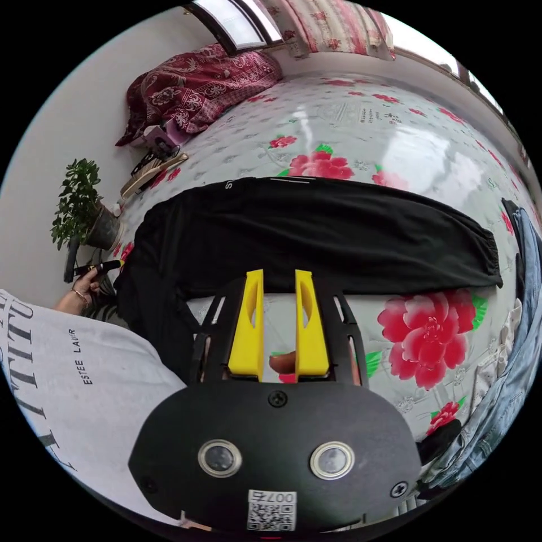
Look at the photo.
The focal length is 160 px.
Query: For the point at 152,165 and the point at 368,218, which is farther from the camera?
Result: point at 152,165
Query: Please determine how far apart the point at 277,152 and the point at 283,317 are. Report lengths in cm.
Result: 41.1
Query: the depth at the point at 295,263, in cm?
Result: 24.7
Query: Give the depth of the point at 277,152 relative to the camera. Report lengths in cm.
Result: 34.8
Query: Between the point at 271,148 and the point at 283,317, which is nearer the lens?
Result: point at 283,317
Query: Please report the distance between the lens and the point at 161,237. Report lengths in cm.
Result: 36.2
